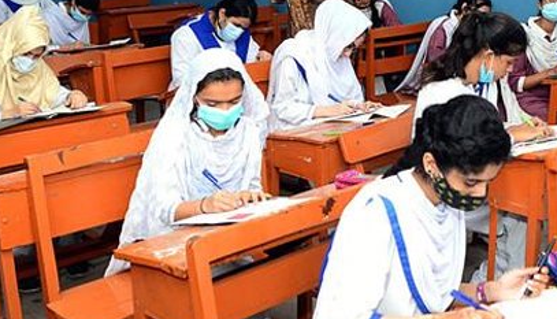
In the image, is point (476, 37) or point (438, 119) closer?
point (438, 119)

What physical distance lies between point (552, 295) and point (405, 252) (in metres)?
0.37

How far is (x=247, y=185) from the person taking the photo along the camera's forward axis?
9.88ft

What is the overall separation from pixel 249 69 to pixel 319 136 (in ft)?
3.55

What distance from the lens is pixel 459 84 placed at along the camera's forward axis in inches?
126

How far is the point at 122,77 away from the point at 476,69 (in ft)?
7.81

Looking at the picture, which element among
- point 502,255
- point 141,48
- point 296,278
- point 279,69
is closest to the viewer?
point 296,278

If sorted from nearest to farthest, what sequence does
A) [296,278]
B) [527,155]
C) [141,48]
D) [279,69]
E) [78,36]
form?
[296,278] < [527,155] < [279,69] < [141,48] < [78,36]

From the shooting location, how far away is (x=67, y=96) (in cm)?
425

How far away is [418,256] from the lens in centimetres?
188

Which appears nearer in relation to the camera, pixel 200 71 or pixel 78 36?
pixel 200 71

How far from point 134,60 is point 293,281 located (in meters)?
2.79

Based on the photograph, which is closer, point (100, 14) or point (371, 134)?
point (371, 134)

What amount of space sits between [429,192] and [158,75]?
11.1 ft

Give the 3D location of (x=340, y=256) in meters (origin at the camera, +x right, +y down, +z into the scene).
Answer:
(0.13, 0.21, 1.81)

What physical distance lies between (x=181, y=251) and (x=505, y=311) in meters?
0.82

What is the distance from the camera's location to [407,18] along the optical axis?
21.9ft

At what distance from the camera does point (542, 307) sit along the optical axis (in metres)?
1.83

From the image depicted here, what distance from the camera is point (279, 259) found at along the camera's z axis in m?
2.37

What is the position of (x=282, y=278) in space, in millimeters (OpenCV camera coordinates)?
(12, 336, 2373)

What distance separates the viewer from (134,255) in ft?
7.16

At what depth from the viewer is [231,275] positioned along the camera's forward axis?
2267 mm

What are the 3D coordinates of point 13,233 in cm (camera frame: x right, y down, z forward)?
(-86, 24, 280)
